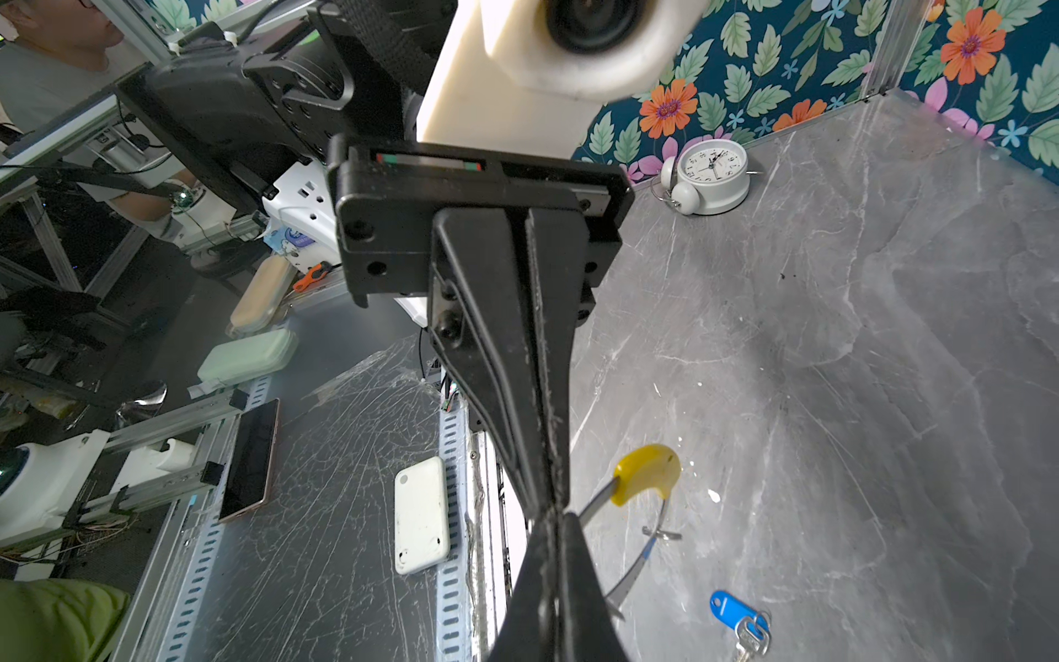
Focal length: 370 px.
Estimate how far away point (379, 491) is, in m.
0.49
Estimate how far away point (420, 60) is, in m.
0.15
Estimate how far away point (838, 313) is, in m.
0.46
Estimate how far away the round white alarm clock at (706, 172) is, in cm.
61.2
